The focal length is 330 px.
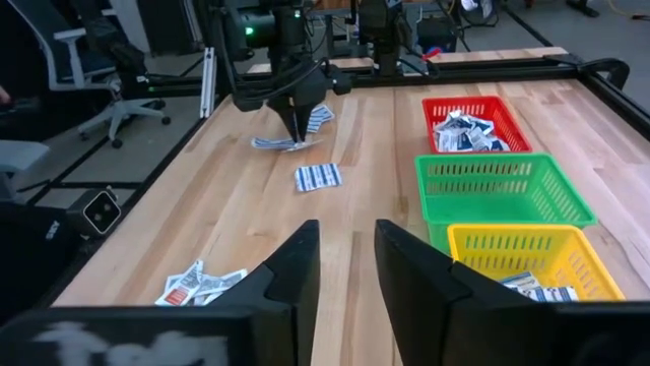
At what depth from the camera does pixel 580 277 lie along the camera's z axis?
10.84 inches

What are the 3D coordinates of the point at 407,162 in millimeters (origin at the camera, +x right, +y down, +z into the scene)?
(124, -28, 488)

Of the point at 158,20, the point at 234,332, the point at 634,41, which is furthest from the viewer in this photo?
the point at 158,20

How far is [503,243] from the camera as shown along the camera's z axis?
0.306 meters

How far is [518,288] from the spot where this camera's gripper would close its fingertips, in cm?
25.5

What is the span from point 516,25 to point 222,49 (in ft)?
14.603

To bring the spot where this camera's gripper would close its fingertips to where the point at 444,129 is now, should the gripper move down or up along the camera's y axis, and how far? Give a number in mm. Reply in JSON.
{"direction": "up", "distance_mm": 92}

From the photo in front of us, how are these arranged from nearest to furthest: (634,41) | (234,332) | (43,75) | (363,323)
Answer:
(234,332)
(363,323)
(43,75)
(634,41)

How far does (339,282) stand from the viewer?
13.40 inches

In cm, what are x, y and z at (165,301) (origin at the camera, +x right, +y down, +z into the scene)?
(-16.2, 12.3, 33.5)

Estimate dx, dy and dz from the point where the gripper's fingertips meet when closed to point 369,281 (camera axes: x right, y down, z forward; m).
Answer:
(0.036, 0.083, 0.227)

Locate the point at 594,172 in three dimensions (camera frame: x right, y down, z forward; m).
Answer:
(0.353, -0.011, 0.425)

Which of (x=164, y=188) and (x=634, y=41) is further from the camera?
(x=634, y=41)

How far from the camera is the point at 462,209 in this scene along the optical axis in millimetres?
397

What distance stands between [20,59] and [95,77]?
0.422 m

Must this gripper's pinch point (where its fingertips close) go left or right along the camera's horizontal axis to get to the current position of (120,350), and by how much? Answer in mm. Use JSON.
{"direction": "left", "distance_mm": 33}

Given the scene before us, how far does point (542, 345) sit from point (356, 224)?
0.365 metres

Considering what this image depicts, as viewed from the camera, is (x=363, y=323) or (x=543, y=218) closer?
(x=363, y=323)

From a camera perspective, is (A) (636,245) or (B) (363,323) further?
(A) (636,245)

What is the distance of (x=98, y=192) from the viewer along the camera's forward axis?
418mm

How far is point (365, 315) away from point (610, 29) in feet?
14.646

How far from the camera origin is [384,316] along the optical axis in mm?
306

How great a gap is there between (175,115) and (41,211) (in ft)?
6.632

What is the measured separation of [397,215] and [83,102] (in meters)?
3.077

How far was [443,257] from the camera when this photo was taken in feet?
0.252

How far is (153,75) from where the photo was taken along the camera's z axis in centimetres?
81.7

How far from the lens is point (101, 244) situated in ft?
1.368
